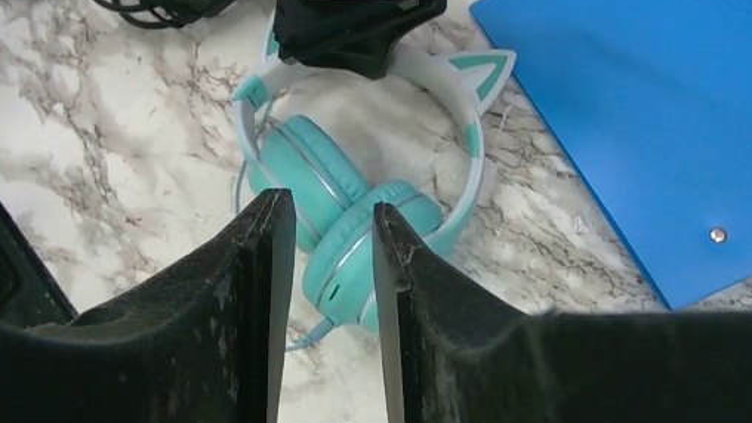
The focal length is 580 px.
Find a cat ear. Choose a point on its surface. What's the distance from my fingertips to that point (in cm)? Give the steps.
Where the fingertips would meet: at (325, 216), depth ≈ 14.9 cm
Cat ear: at (483, 68), depth ≈ 36.7 cm
Forward = object depth − fingertip depth = 36.7 − 14.9 = 21.8 cm
Right of the fingertips ≈ 9.1 cm
Down from the fingertips ≈ -6.5 cm
Total distance = √(forward² + right² + down²) = √(21.8² + 9.1² + (-6.5)²) = 24.5 cm
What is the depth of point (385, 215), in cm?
13.0
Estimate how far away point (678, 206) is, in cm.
31.1
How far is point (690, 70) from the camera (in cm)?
33.6
